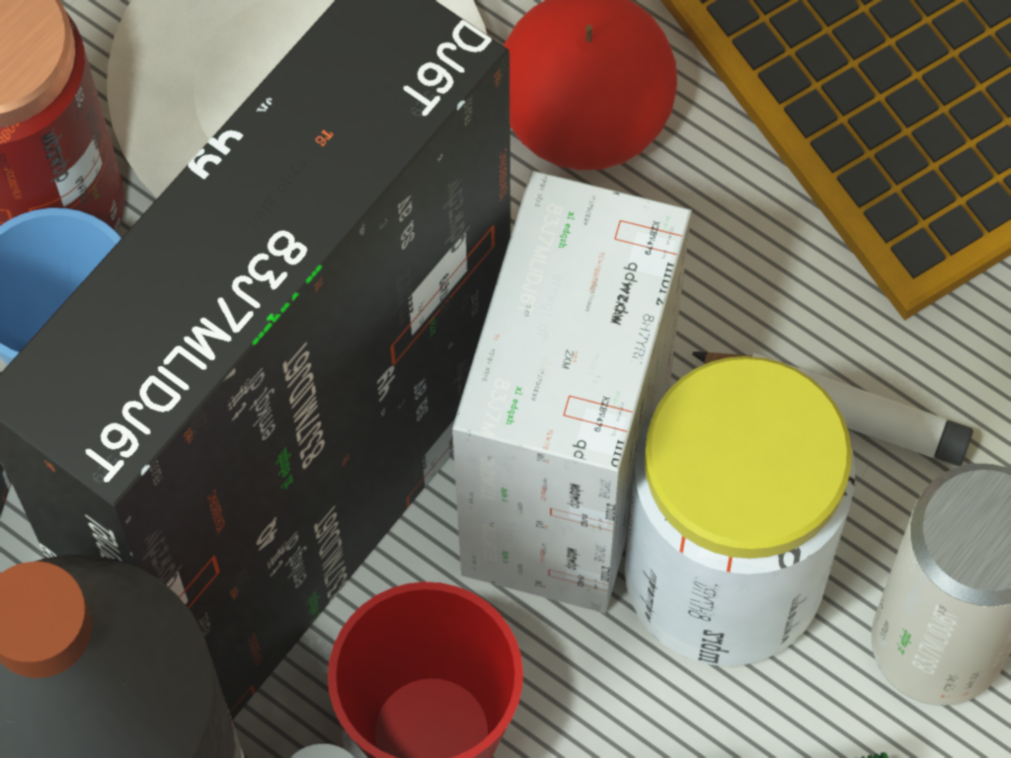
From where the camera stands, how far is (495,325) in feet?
3.415

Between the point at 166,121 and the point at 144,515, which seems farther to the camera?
the point at 166,121

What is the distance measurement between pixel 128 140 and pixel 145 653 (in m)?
0.393

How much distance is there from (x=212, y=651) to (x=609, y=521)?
15.1 centimetres

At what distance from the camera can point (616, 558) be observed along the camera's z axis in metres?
1.146

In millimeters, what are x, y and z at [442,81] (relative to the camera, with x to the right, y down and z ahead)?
(-20, -94, 942)

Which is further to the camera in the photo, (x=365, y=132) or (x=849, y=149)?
(x=849, y=149)

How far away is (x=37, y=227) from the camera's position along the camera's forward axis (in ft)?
3.801

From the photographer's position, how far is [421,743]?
3.761 ft

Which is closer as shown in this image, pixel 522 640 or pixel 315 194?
pixel 315 194

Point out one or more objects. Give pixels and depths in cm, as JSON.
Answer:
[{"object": "can", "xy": [950, 590], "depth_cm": 103.6}, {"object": "box", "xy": [567, 388], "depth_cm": 103.2}]

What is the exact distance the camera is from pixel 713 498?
40.95 inches

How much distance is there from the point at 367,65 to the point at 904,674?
0.346 meters

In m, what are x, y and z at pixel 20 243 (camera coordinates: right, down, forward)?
(-0.190, -0.053, 1.163)

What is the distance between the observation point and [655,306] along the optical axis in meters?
1.043

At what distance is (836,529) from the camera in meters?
1.057

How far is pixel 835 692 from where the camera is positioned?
1.158m

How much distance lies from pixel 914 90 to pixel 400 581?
29.8 centimetres
